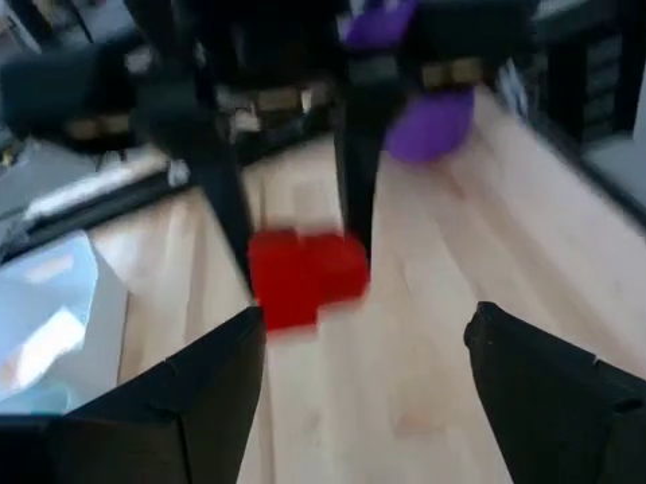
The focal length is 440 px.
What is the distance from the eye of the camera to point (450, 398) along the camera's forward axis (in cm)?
29.7

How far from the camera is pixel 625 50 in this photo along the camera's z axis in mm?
581

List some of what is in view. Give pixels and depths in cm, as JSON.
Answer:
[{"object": "block", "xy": [304, 274], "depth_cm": 13.6}]

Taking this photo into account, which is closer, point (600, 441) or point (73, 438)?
point (73, 438)

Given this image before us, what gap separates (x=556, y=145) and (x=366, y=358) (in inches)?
11.59

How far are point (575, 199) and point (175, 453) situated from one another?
1.346 ft

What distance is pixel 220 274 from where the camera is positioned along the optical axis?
47.4cm

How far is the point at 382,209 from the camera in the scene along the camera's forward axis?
46.1cm

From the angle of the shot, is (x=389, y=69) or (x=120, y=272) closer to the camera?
(x=389, y=69)

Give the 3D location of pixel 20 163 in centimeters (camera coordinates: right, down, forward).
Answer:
(-267.0, -69.5, 383.5)

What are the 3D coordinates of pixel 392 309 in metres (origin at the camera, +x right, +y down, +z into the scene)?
(0.058, 0.057, 0.367)

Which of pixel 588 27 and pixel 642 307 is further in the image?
pixel 588 27

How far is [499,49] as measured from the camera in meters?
0.15

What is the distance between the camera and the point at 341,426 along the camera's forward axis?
1.016ft

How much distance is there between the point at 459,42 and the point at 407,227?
0.29 meters

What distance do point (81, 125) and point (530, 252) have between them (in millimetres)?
334

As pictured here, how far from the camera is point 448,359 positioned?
0.32 m

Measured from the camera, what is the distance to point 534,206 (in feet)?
1.29
